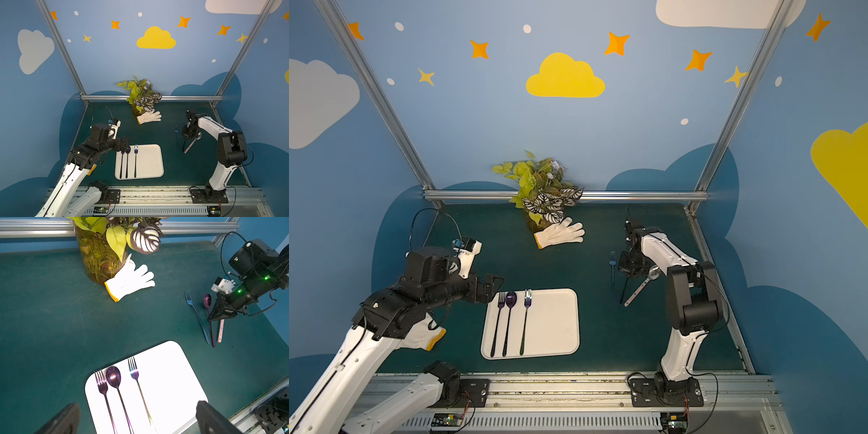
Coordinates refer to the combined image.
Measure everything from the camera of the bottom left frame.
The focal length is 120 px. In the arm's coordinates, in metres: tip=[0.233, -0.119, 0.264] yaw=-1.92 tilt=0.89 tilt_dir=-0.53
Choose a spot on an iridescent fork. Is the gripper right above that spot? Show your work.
Iridescent fork: pixel (134, 372)
Spot straight below the gripper: (117, 392)
Error right in the image: about 0.042 m
Error up in the image: about 0.047 m
Image right, in the arm's axes = (cos(yaw), sin(yaw)) = (cos(-1.92), sin(-1.92)) = (-0.342, -0.940)
Image up, in the arm's axes = (-sin(yaw), cos(yaw)) = (0.940, -0.342)
Move = error right * image right + error up * image up = 0.042 * (-0.342, -0.940) + 0.047 * (0.940, -0.342) = (0.030, -0.056) m
New position = tip + move = (0.233, -0.119) + (0.030, -0.056) = (0.263, -0.175) m
Length of the move = sqrt(0.030^2 + (-0.056)^2) = 0.064 m
Lined up (within 0.02 m)? 0.064 >= 0.02, so no
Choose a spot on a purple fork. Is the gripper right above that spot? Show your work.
Purple fork: pixel (101, 384)
Spot straight below the gripper: (117, 392)
Error right in the image: about -0.044 m
Error up in the image: about 0.019 m
Image right, in the arm's axes = (cos(yaw), sin(yaw)) = (cos(-1.92), sin(-1.92)) = (-0.342, -0.940)
Image up, in the arm's axes = (-sin(yaw), cos(yaw)) = (0.940, -0.342)
Move = error right * image right + error up * image up = -0.044 * (-0.342, -0.940) + 0.019 * (0.940, -0.342) = (0.033, 0.035) m
New position = tip + move = (0.233, -0.119) + (0.033, 0.035) = (0.266, -0.084) m
Length of the move = sqrt(0.033^2 + 0.035^2) = 0.048 m
Lined up (within 0.02 m)? 0.048 >= 0.02, so no
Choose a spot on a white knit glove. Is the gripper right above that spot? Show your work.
White knit glove: pixel (130, 280)
Spot straight below the gripper: (117, 392)
Error right in the image: about 0.022 m
Error up in the image: about 0.337 m
Image right, in the arm's axes = (cos(yaw), sin(yaw)) = (cos(-1.92), sin(-1.92)) = (-0.342, -0.940)
Image up, in the arm's axes = (-sin(yaw), cos(yaw)) = (0.940, -0.342)
Move = error right * image right + error up * image up = 0.022 * (-0.342, -0.940) + 0.337 * (0.940, -0.342) = (0.309, -0.136) m
New position = tip + move = (0.233, -0.119) + (0.309, -0.136) = (0.542, -0.255) m
Length of the move = sqrt(0.309^2 + (-0.136)^2) = 0.338 m
Lined up (within 0.02 m)? 0.338 >= 0.02, so no
